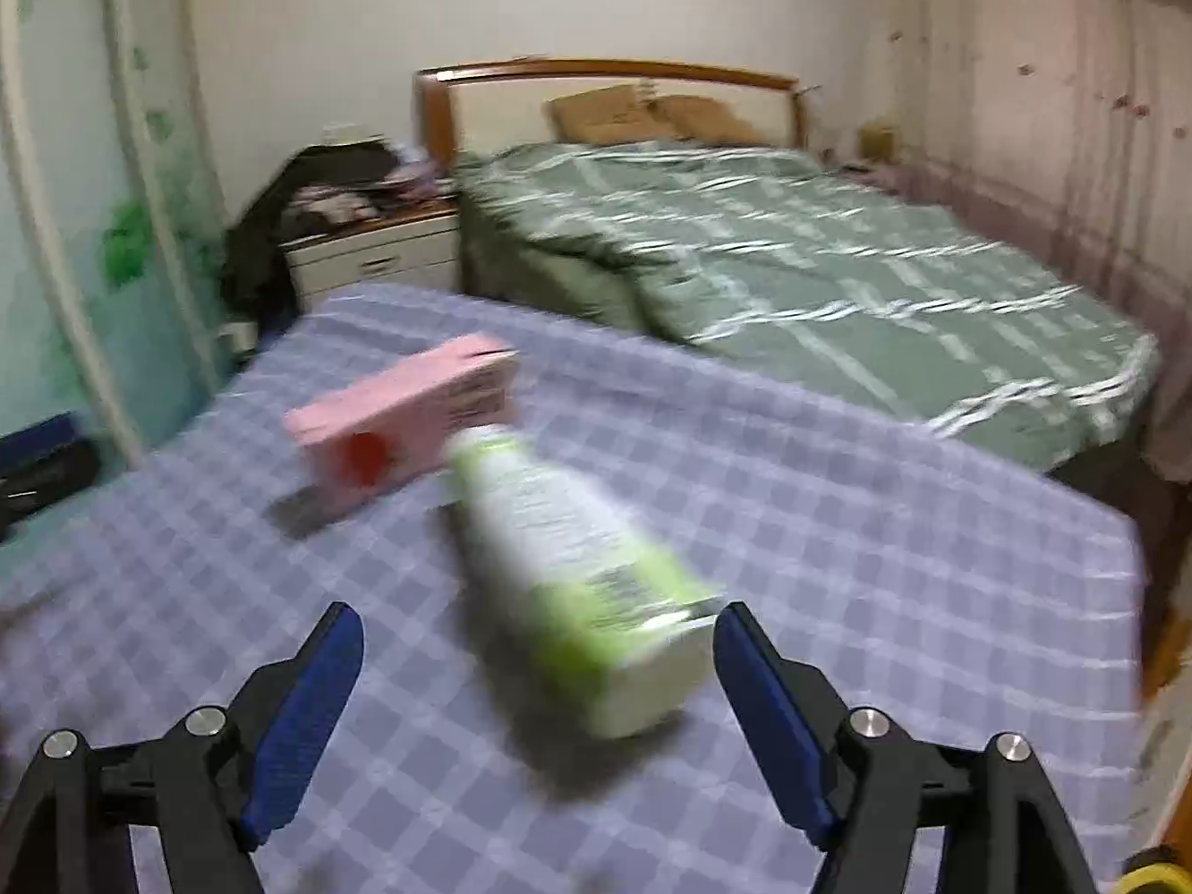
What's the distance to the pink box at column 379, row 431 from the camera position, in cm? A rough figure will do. 26 cm
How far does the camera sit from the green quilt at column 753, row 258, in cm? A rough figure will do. 103 cm
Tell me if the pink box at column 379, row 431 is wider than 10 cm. No
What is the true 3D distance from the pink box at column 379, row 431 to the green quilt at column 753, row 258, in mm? 1025 mm
